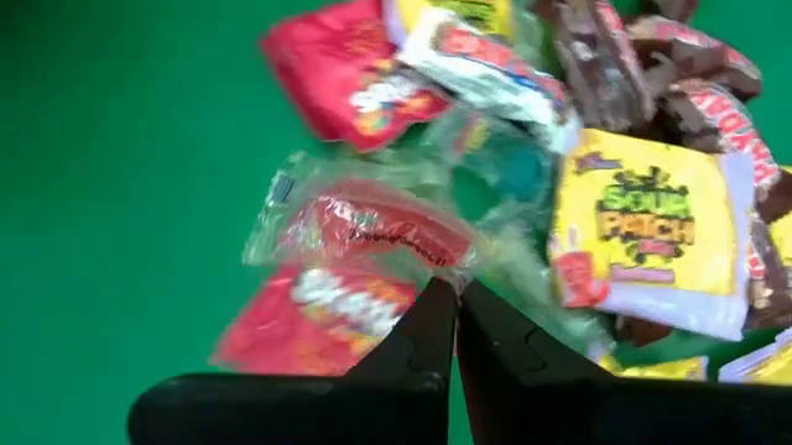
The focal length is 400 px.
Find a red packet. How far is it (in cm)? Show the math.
Position in the image: (359, 97)
Edges: (298, 108), (394, 46)
Span in pixels = √((394 - 298)² + (108 - 46)²) = 114 px
Actual span ≈ 5.6 cm
Distance = focal length · actual span / span in pixels = 400 · 5.6 / 114 = 19.6 cm
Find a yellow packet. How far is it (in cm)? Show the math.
Position in the image: (647, 246)
Edges: (555, 216), (747, 249)
Span in pixels = √((747 - 555)² + (249 - 216)²) = 195 px
Actual span ≈ 7.9 cm
Distance = focal length · actual span / span in pixels = 400 · 7.9 / 195 = 16.2 cm
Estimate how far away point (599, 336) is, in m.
0.169
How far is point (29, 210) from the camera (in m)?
0.170
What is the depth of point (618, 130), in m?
0.195
